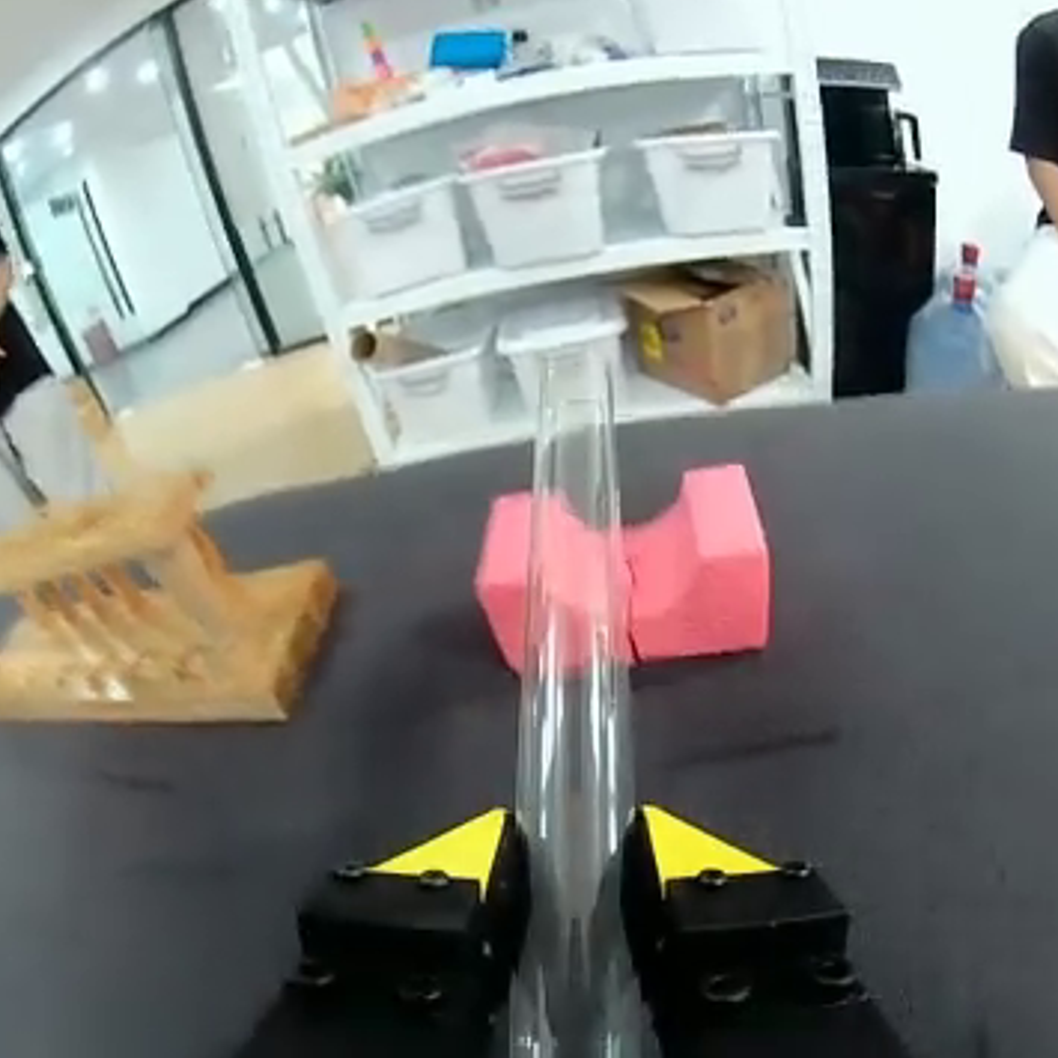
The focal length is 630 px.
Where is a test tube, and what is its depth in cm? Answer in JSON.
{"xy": [576, 1023], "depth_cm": 8.5}
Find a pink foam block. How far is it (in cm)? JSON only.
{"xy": [695, 576], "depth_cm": 16.9}
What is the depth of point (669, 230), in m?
1.198
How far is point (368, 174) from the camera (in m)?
1.446
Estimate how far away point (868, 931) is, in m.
0.121
